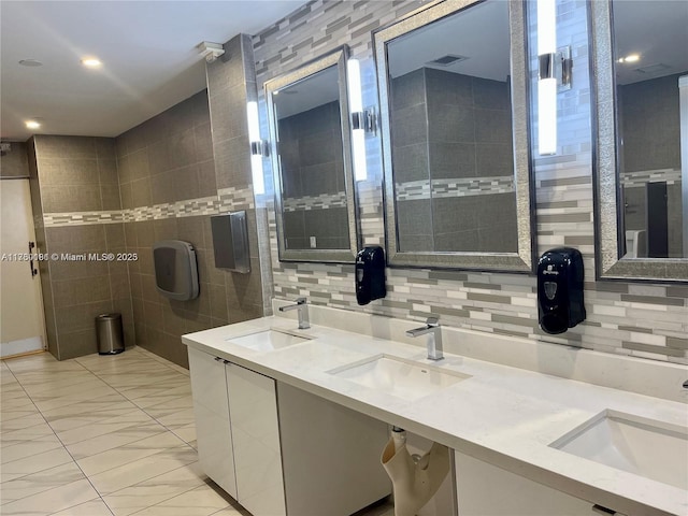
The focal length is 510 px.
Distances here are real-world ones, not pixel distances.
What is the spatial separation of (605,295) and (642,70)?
64 centimetres

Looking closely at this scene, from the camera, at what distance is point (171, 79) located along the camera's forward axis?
3586mm

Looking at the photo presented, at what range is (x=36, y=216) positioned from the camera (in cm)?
568

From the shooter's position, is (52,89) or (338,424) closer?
(338,424)

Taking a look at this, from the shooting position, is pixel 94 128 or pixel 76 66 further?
pixel 94 128

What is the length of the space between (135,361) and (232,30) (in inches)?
147

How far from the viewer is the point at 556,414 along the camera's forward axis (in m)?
1.37

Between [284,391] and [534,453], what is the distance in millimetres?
1098

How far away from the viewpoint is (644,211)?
1.41 meters

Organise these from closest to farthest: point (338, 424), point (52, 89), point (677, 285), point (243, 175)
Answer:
point (677, 285)
point (338, 424)
point (243, 175)
point (52, 89)

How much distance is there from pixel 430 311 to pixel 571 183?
0.77 metres

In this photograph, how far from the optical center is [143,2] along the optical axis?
2361 millimetres

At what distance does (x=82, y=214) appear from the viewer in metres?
5.54

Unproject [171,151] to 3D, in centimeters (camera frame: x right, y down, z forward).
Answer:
(-154, -95, 454)

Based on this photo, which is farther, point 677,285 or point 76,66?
point 76,66

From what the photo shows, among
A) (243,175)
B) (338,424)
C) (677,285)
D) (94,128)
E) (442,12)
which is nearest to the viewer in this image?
(677,285)

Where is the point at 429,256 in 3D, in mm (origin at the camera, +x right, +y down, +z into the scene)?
(342, -6, 2041)

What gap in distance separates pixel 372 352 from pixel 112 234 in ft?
15.1

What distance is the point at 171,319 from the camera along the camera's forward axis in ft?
16.2

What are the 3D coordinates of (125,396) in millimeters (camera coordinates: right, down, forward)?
(-1836, 1159, 4273)

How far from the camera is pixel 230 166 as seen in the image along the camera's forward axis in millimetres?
3129

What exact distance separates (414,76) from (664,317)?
126 centimetres

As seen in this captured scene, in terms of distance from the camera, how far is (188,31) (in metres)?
2.75
